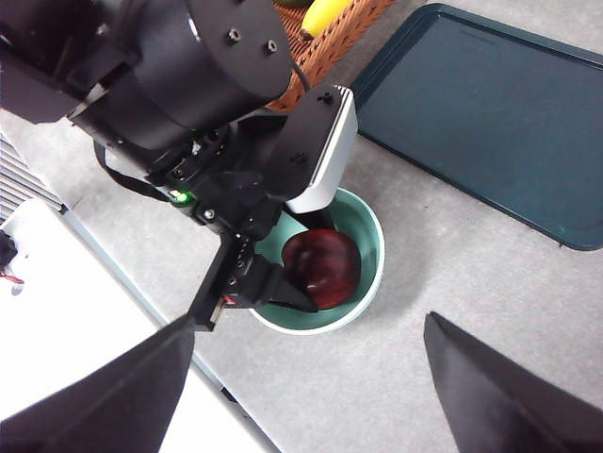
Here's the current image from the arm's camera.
1. Please report the distance between the lens and the spot at pixel (x=453, y=36).
That's 16.7 in.
2. Which of the spot at pixel (x=72, y=176) and the spot at pixel (x=435, y=81) is at the front, depth-wise?
The spot at pixel (x=435, y=81) is nearer.
3. Give me the depth of the spot at pixel (x=211, y=312).
I'd estimate 9.6 in.
4. What's the distance to the spot at pixel (x=60, y=234) from the camera position?
It's about 19.6 in away.
